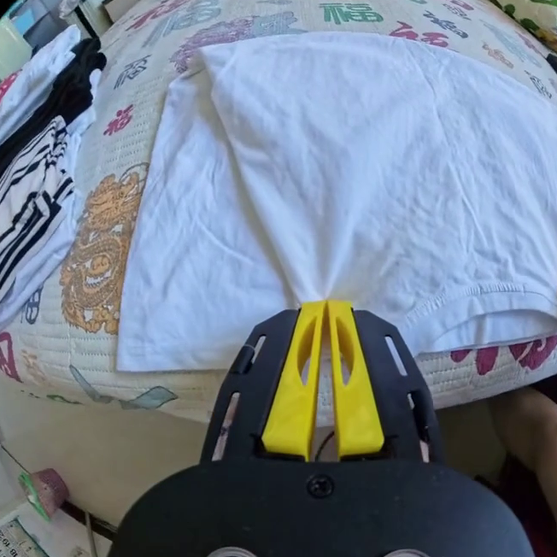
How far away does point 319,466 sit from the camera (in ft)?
0.150

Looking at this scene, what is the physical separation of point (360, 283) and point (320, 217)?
6.2cm

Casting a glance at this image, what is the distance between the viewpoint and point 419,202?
183mm

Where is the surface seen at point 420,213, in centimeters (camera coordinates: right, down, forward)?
(12.1, -6.0, 18.1)

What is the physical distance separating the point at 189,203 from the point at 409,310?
0.212 meters

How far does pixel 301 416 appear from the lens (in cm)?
6.6

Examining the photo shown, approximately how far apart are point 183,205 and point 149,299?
8.8 cm

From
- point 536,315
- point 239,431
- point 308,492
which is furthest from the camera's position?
point 536,315

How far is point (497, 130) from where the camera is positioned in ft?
0.577

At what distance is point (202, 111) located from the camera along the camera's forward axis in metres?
0.233

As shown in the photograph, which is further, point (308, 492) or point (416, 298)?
point (416, 298)

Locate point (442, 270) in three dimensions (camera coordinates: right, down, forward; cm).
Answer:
(13.6, -0.9, 17.1)

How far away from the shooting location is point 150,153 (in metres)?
0.239

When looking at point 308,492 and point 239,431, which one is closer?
point 308,492

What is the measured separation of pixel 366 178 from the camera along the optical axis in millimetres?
192

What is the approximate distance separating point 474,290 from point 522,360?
4.64 inches

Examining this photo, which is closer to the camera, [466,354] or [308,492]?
[308,492]

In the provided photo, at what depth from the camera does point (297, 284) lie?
0.181 m

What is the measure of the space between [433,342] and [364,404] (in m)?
0.143

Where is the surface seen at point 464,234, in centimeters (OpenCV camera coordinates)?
(16.4, -4.4, 17.1)

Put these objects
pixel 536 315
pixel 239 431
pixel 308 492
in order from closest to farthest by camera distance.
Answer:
pixel 308 492, pixel 239 431, pixel 536 315

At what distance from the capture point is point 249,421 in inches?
2.59

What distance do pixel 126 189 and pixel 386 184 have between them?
0.269 metres
